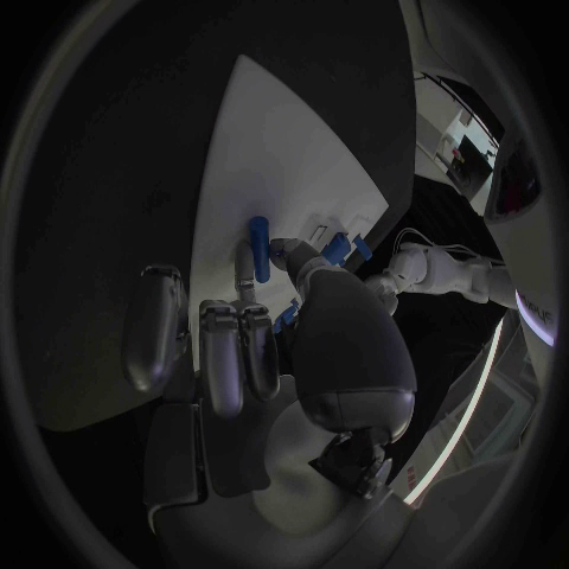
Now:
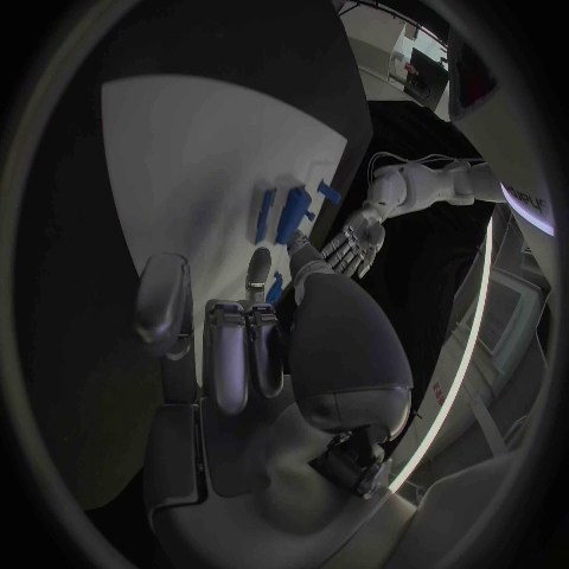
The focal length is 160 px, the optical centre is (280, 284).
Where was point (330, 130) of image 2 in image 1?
[378, 193]
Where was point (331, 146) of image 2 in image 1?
[374, 206]
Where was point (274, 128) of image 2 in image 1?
[340, 175]
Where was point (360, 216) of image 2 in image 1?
[379, 281]
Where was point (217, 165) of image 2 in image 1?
[291, 185]
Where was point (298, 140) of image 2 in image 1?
[353, 192]
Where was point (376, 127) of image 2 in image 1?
[413, 200]
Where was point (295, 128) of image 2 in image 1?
[354, 182]
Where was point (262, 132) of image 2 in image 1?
[331, 174]
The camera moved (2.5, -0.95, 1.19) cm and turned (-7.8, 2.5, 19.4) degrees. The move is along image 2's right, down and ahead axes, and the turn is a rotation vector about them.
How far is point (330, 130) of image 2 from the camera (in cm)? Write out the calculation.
Same point in image 1: (378, 193)
Lens distortion: too large to triangulate
Depth ~ 20.4 cm
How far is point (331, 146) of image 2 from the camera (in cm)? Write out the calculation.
Same point in image 1: (374, 206)
Lens distortion: too large to triangulate
Depth ~ 23.7 cm
